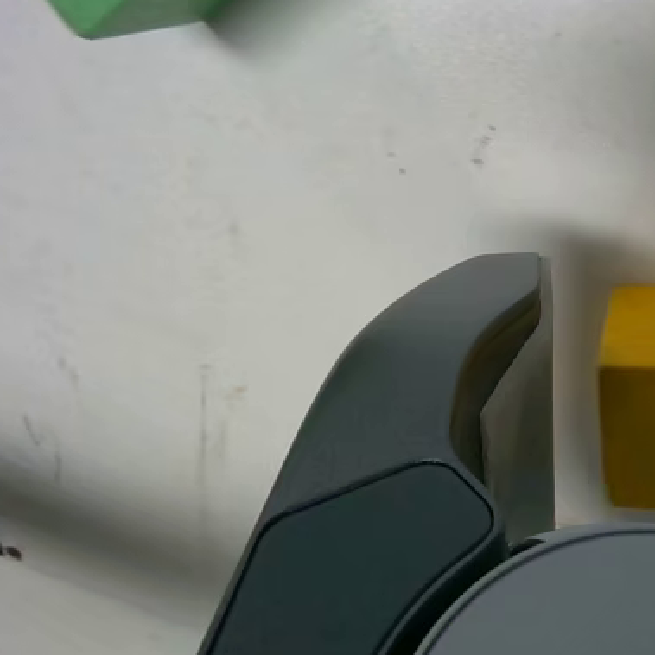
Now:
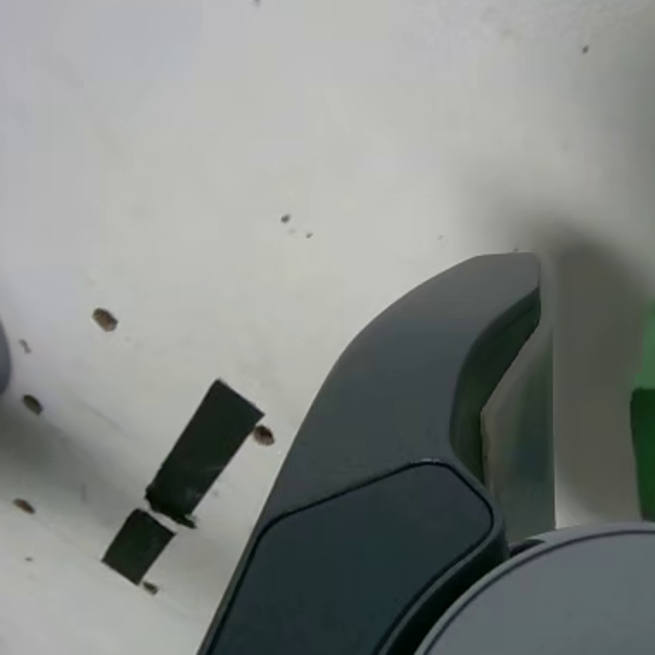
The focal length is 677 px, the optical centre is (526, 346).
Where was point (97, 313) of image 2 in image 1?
out of view
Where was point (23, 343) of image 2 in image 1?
out of view
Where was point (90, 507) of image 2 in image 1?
out of view
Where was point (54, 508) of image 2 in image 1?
out of view
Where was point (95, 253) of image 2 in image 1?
out of view
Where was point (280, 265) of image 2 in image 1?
out of view
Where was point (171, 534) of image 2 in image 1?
out of view
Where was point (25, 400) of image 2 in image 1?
out of view
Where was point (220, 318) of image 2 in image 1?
out of view
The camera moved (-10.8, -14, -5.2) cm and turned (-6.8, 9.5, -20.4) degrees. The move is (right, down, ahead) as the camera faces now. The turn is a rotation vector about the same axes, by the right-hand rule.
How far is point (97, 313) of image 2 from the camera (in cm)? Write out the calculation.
In image 1: out of view, so can't triangulate
Depth by eye ≈ 22.0 cm
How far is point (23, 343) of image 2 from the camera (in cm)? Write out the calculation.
In image 1: out of view, so can't triangulate
Depth by eye ≈ 23.6 cm
